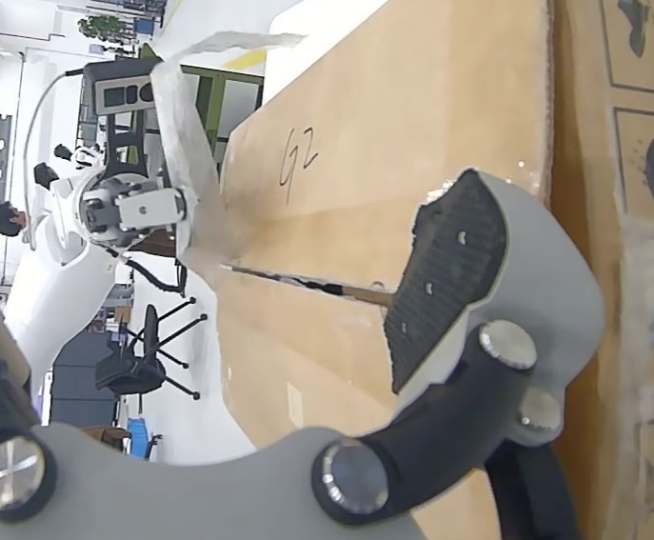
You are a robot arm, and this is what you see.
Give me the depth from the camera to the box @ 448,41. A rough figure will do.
About 15 cm.
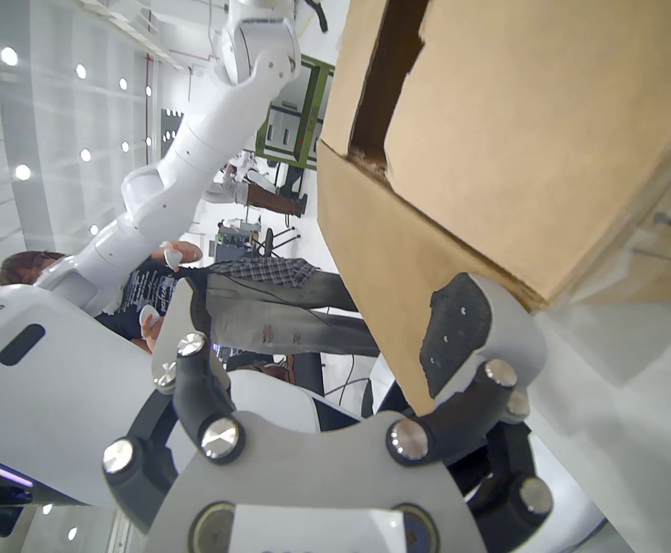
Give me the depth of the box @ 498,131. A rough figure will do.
About 9 cm.
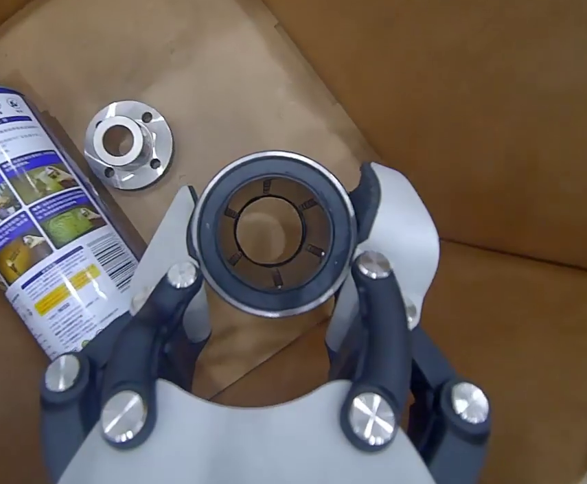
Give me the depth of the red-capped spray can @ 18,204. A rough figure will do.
About 14 cm.
